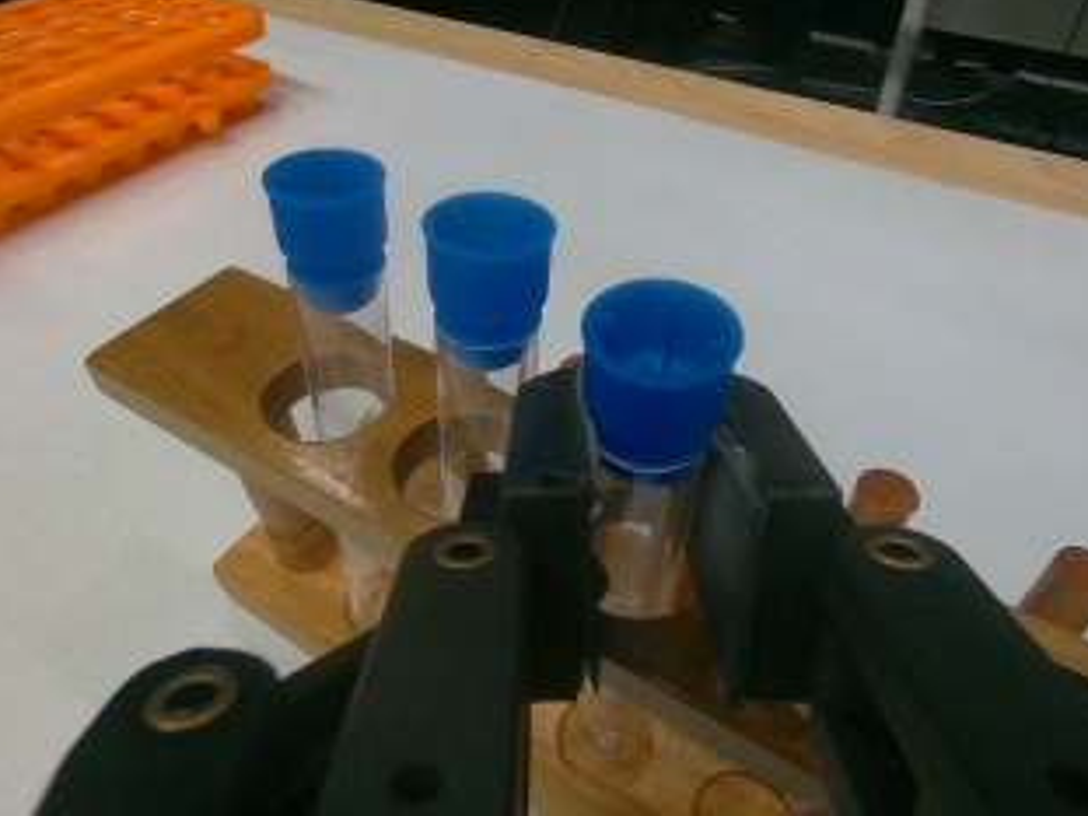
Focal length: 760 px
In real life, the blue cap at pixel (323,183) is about 0.022 meters long.
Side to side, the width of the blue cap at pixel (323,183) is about 0.014 meters.
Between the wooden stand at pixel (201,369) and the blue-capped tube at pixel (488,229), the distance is 0.069 meters.
